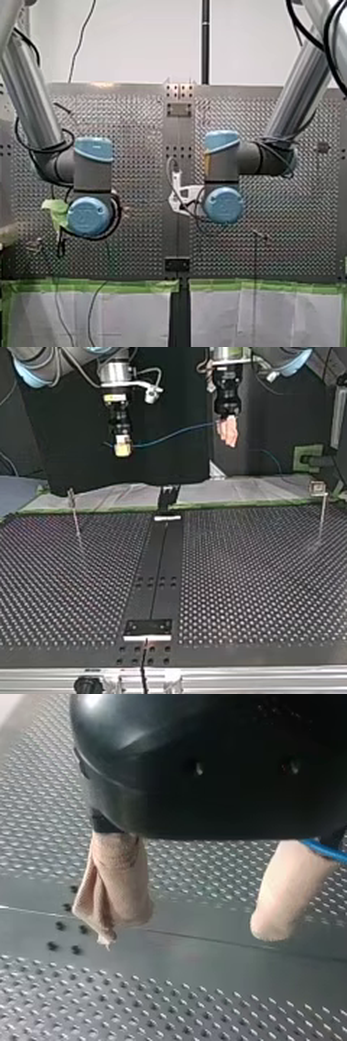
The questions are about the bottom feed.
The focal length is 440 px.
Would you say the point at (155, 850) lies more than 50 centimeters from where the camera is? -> yes
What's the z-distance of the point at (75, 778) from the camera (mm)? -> 773 millimeters
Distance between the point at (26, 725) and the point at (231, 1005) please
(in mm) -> 676 millimeters
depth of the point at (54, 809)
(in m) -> 0.721 meters
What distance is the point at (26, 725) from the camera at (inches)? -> 34.5 inches
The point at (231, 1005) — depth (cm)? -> 49.9 centimeters
